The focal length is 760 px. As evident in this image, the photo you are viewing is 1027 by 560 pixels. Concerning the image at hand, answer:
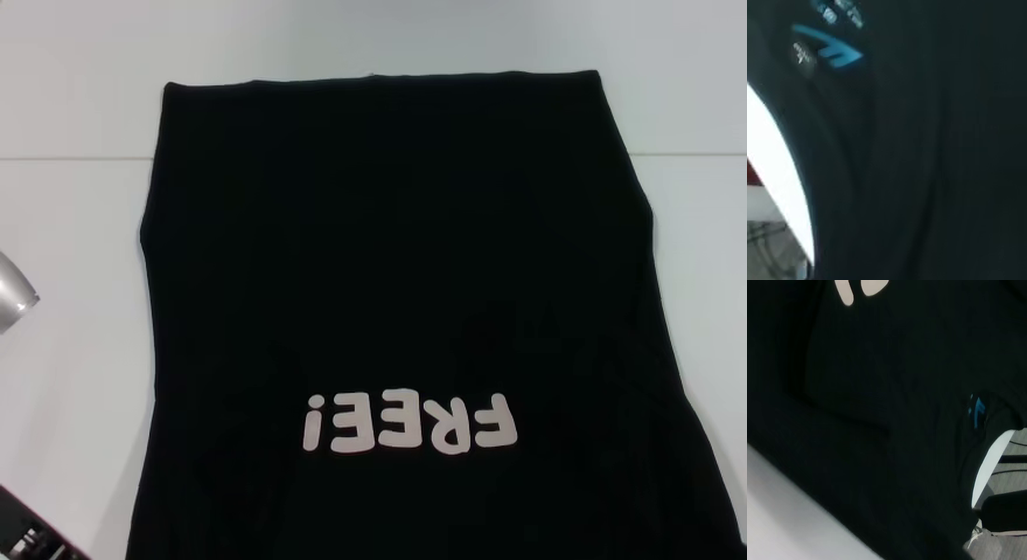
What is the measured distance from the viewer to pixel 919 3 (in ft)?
0.93

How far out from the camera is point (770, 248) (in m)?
0.99

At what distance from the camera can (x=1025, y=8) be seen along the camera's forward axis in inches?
10.42

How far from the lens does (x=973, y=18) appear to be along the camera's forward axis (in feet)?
0.90

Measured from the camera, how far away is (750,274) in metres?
1.01

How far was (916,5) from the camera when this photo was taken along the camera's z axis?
0.28 m

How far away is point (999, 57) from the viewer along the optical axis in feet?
0.87

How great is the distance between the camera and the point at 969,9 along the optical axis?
276 mm
